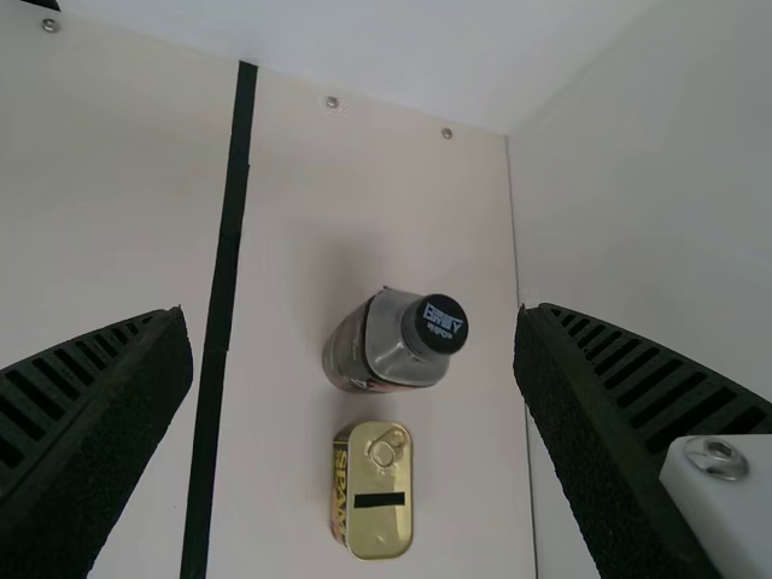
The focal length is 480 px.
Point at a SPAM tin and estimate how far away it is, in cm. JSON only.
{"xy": [378, 489], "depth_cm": 36.8}
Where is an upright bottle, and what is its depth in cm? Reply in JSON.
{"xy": [393, 341], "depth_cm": 30.7}
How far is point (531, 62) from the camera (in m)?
0.475
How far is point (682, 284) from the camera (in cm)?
35.1
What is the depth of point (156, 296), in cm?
38.5
